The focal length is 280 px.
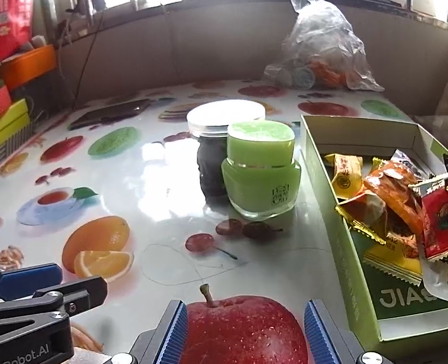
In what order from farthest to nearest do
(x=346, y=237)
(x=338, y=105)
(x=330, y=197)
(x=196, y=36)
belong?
1. (x=196, y=36)
2. (x=338, y=105)
3. (x=330, y=197)
4. (x=346, y=237)

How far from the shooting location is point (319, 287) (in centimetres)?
15.1

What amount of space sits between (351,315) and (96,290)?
148mm

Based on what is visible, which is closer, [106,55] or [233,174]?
[233,174]

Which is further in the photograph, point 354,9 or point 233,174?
point 354,9

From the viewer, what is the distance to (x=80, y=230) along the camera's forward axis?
0.738 feet

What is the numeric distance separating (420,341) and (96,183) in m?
0.319

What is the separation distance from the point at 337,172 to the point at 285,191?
5.5 cm

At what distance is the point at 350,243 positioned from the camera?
0.132m

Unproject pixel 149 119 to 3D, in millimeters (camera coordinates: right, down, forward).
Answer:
(-124, -108, 449)

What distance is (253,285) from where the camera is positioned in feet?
0.521

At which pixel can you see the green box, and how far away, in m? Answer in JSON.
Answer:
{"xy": [352, 282], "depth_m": 0.126}

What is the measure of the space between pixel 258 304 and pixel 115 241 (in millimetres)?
126

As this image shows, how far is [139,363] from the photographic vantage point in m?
0.069

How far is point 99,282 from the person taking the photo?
0.148 metres

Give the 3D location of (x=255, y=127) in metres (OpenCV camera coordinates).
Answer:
(0.022, -0.040, 0.198)

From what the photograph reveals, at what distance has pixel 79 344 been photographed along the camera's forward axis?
0.438 ft

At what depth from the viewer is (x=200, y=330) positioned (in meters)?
0.137
